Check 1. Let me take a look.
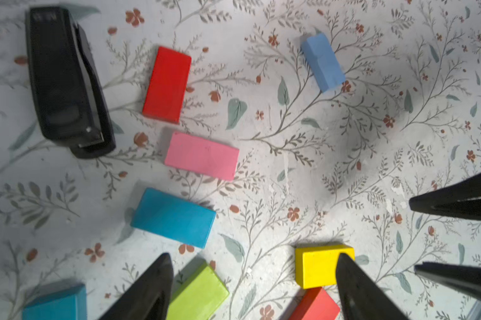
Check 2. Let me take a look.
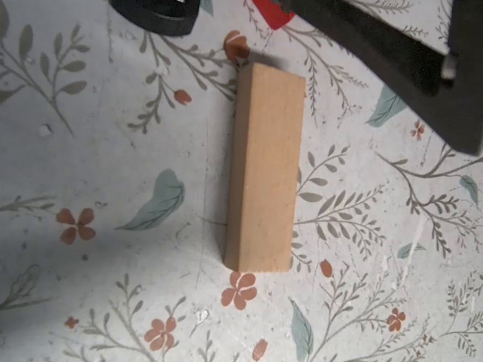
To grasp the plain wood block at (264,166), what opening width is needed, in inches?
1.1 inches
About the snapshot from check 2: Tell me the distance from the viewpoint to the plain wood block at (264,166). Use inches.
5.5 inches
